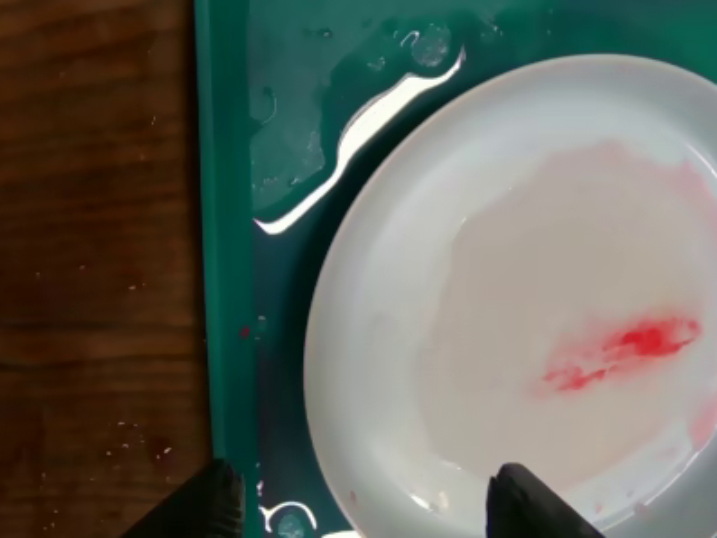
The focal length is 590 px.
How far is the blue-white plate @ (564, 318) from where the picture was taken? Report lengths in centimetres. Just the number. 20.4
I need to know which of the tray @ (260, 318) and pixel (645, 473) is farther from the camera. pixel (645, 473)
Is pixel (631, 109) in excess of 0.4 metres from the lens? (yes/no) No.
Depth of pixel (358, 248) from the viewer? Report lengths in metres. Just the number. 0.175
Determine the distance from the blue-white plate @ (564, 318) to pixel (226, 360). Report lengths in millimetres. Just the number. 115
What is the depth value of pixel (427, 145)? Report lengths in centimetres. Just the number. 17.0
